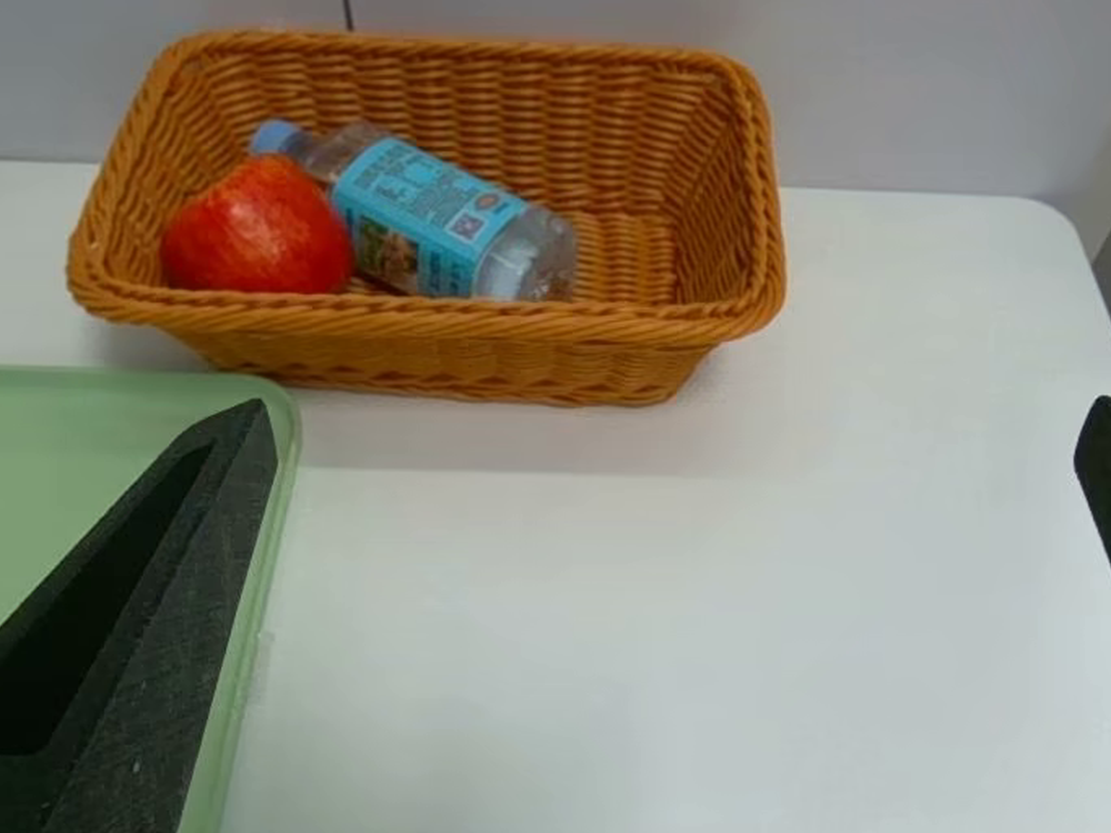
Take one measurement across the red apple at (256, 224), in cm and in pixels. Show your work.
True span ~ 7.2 cm
Endpoints: (168, 224), (344, 224)
Span in the image = 344 - 168 = 176 px
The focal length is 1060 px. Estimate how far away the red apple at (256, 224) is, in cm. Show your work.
Distance = focal length * true span / span in the image = 1060 * 7.2 / 176 = 43.4 cm
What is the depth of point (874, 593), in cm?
44.6
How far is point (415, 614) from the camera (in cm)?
43.4
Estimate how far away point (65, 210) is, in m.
0.572
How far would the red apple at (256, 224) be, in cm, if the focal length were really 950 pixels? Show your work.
Distance = focal length * true span / span in the image = 950 * 7.2 / 176 = 38.9 cm
